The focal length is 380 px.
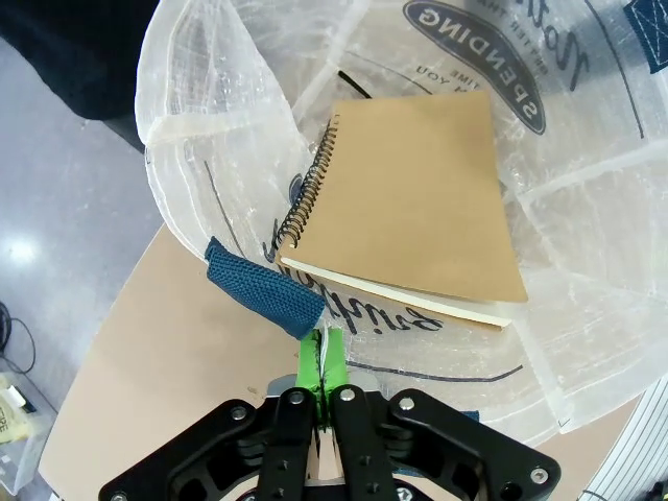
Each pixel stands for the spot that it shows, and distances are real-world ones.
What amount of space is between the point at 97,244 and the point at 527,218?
1.466 meters

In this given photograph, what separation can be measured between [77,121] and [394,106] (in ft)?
5.321

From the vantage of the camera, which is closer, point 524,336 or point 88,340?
point 524,336

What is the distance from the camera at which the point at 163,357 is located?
1.155 feet

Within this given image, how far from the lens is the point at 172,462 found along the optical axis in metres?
0.078

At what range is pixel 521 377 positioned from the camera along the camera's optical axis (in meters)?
0.158

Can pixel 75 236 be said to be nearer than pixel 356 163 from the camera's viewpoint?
No

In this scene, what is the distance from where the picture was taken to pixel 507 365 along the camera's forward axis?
0.170 meters

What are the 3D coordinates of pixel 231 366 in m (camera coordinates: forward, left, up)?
(0.352, 0.100, -0.110)

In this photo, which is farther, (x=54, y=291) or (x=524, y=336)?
(x=54, y=291)

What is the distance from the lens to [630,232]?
0.165 m

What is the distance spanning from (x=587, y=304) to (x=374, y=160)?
170 millimetres

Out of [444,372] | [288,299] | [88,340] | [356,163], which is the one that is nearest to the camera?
[288,299]

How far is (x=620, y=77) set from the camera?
14.1 centimetres

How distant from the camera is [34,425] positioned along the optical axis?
1096 mm

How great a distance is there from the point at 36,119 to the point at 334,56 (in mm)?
1825

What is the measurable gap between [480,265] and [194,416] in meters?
0.310

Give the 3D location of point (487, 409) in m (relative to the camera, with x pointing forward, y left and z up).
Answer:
(0.148, -0.068, -0.068)

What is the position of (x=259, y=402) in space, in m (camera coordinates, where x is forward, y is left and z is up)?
(0.348, 0.073, -0.145)

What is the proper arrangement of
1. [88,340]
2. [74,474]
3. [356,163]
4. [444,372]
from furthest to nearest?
[88,340], [74,474], [356,163], [444,372]

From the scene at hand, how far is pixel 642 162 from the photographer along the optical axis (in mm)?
146

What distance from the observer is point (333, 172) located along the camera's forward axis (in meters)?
0.249
